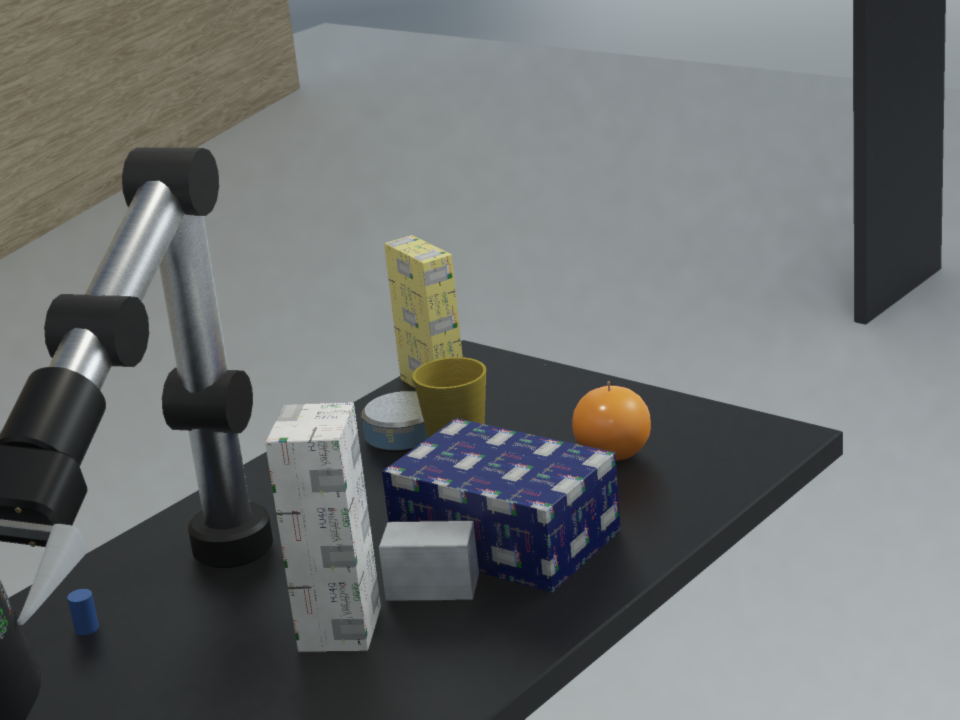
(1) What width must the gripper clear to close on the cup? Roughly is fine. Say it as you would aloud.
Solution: Seven centimetres.
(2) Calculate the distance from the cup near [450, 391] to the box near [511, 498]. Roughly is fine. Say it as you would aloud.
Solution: Twenty-three centimetres.
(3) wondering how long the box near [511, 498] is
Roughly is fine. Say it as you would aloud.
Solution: Twenty-three centimetres.
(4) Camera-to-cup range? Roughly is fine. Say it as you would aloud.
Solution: One hundred seventy-seven centimetres.
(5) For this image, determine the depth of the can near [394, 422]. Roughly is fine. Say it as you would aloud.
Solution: One hundred eighty-four centimetres.
